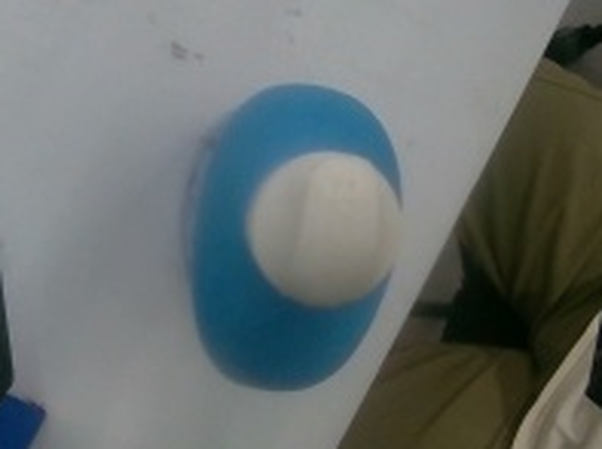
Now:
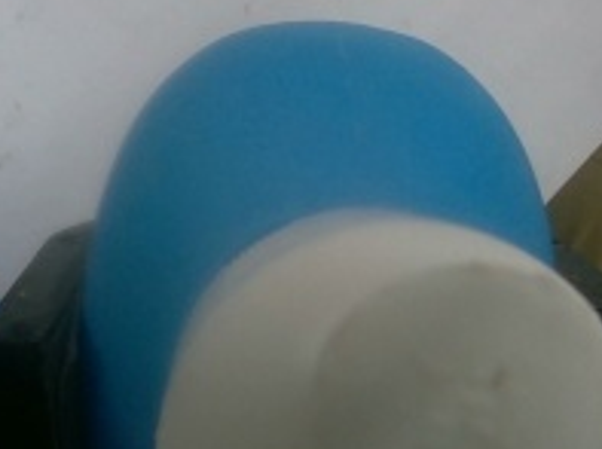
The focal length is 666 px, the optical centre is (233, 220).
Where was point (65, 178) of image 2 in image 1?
[13, 235]
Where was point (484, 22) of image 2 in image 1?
out of view
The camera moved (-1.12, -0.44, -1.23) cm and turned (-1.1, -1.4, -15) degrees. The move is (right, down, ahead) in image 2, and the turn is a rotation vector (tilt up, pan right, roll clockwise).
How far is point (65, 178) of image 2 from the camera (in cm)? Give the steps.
Match in image 1: (13, 235)
Lens distortion: small
With the camera's turn undone = (13, 235) rotated by (1.1, 1.4, 15) degrees = (36, 167)
Disparity in x = 36 - 65 = -29 px
Pixels from centre = 36 - 233 = -197 px
Depth = (focal length · move right - pixels from centre · move ahead) / disparity = (666 · (-1.12) - (-197) · (-1.23)) / (-29) = (-745.92 - 242.31) / (-29) = -988.23 / (-29) = 34.1 cm
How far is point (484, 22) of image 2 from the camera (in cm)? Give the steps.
Match in image 1: out of view, so can't triangulate
Estimated depth ≈ 33.4 cm
